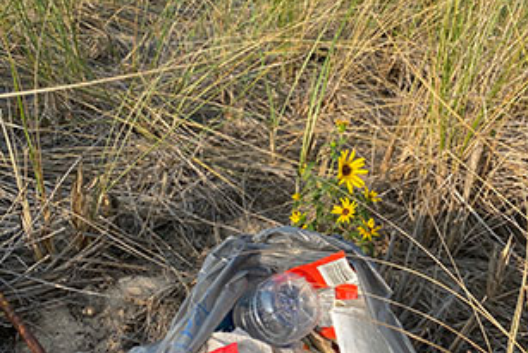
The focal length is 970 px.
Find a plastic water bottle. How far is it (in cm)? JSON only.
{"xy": [279, 310], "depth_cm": 91.2}
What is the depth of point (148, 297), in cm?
101.2
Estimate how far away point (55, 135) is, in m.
1.234
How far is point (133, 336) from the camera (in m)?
0.973
